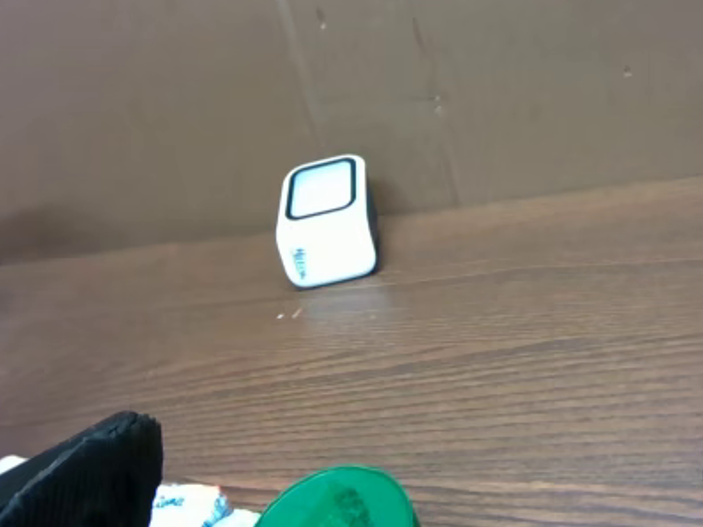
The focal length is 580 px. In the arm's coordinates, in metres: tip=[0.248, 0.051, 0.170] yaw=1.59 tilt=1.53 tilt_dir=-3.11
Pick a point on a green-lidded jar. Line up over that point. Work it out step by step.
Green-lidded jar: pixel (340, 513)
Spot straight below the gripper: below the picture
Gap right in the picture ≈ -0.057 m
Gap up in the picture ≈ 0.067 m
Picture right, in the arm's axes = (cos(yaw), sin(yaw)) = (cos(1.59), sin(1.59)) = (-0.019, 1.000)
Picture up, in the arm's axes = (-sin(yaw), cos(yaw)) = (-1.000, -0.019)
Move = gap right * picture right + gap up * picture up = -0.057 * (-0.019, 1.000) + 0.067 * (-1.000, -0.019) = (-0.066, -0.058) m
New position = tip + move = (0.248, 0.051) + (-0.066, -0.058) = (0.182, -0.007) m
Distance to move = sqrt((-0.066)^2 + (-0.058)^2) = 0.088 m
Lined up before moving (within 0.02 m)? 0.088 >= 0.02, so no
